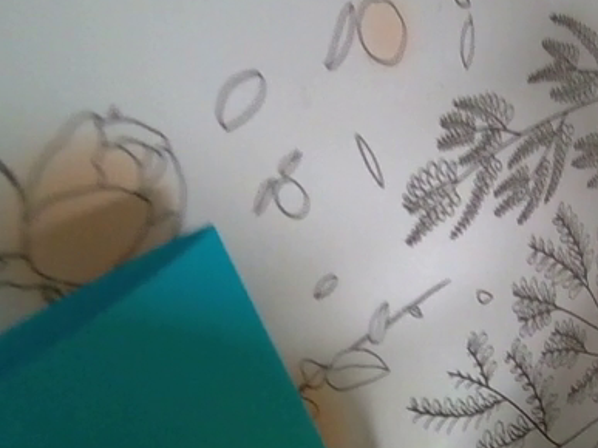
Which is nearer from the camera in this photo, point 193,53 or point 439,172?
point 193,53

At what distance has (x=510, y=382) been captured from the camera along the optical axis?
0.366ft

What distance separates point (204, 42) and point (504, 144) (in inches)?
2.28

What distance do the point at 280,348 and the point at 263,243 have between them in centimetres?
1.4

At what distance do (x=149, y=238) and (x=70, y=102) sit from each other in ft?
0.05

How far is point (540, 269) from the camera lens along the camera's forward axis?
11.4 centimetres

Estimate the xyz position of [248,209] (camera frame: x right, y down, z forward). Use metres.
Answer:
(-0.006, -0.002, 0.077)

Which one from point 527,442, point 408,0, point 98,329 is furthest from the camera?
point 527,442

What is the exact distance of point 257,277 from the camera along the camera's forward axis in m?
0.08

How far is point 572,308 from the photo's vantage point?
0.12 metres

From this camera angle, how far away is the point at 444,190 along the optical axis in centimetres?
9.7

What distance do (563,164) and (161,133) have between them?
0.08 meters

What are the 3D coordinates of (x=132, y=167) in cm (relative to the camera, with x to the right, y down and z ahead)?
(-1.8, -0.6, 6.9)

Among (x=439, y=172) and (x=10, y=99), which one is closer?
(x=10, y=99)

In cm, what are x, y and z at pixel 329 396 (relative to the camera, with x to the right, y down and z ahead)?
(0.4, 2.5, 8.6)

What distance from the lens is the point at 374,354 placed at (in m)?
0.09

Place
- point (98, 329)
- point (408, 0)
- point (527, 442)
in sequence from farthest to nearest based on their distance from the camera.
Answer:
point (527, 442) → point (408, 0) → point (98, 329)

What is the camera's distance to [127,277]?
6.5cm

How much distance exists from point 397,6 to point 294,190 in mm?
32

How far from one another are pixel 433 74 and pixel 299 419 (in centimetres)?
5.6

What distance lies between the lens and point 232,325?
0.07 meters

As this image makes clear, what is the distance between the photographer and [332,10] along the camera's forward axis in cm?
8.3

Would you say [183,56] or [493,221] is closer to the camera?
[183,56]
